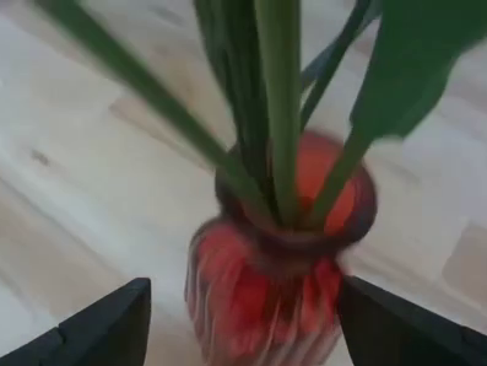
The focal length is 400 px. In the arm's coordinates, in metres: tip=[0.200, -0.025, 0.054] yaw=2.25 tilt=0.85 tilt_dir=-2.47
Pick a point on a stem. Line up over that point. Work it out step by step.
Stem: pixel (357, 145)
Spot straight below the gripper: (242, 303)
Error right in the image ≈ 0.018 m
Error up in the image ≈ 0.014 m
Image right, in the arm's axes = (cos(yaw), sin(yaw)) = (cos(2.25), sin(2.25)) = (-0.628, 0.778)
Image up, in the arm's axes = (-sin(yaw), cos(yaw)) = (-0.778, -0.628)
Move = error right × image right + error up × image up = 0.018 × (-0.628, 0.778) + 0.014 × (-0.778, -0.628) = (-0.022, 0.005) m
Target = tip + move = (0.200, -0.025) + (-0.022, 0.005) = (0.178, -0.020) m
Length of the move = √((-0.022)² + 0.005²) = 0.023 m
Lined up before moving (within 0.02 m)? 0.023 ≥ 0.02, so no
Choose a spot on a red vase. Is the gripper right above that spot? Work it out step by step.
Red vase: pixel (264, 272)
Spot straight below the gripper: (242, 303)
Error right in the image ≈ 0.005 m
Error up in the image ≈ 0.006 m
Image right, in the arm's axes = (cos(yaw), sin(yaw)) = (cos(2.25), sin(2.25)) = (-0.628, 0.778)
Image up, in the arm's axes = (-sin(yaw), cos(yaw)) = (-0.778, -0.628)
Move = error right × image right + error up × image up = 0.005 × (-0.628, 0.778) + 0.006 × (-0.778, -0.628) = (-0.008, 0.000) m
Target = tip + move = (0.200, -0.025) + (-0.008, 0.000) = (0.192, -0.025) m
Length of the move = √((-0.008)² + 0.000²) = 0.008 m
Lined up (within 0.02 m)? 0.008 < 0.02, so yes
